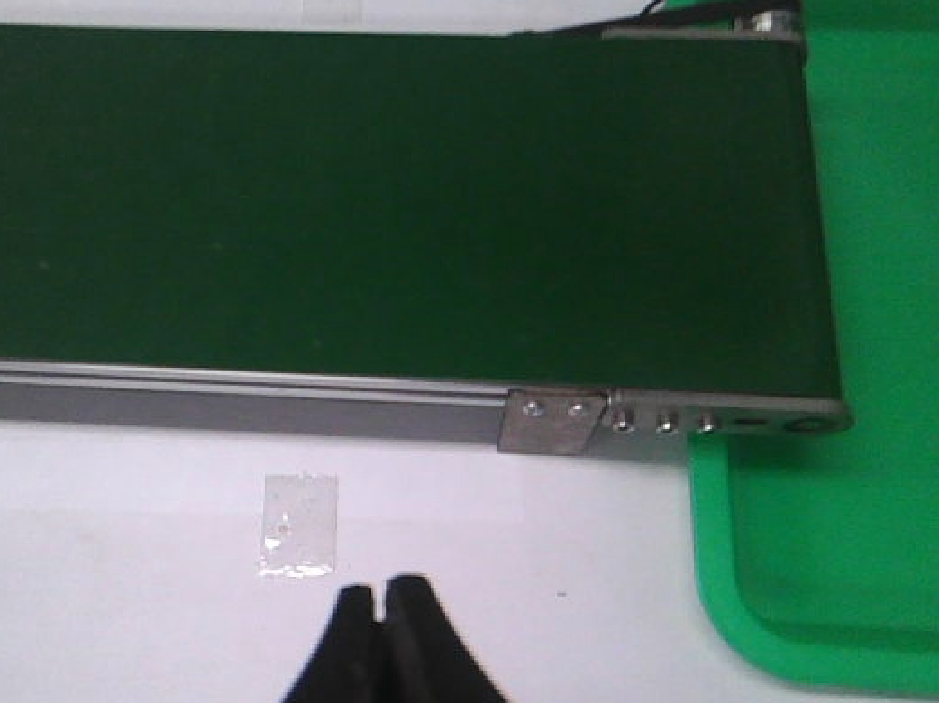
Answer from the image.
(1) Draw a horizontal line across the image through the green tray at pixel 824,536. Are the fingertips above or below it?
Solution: In the image, the fingertips are below the green tray at pixel 824,536.
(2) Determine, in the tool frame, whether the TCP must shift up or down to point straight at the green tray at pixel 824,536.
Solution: It's down in the gripper's frame.
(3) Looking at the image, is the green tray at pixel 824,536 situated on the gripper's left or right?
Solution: The answer is right.
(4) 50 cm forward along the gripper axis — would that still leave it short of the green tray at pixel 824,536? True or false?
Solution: false
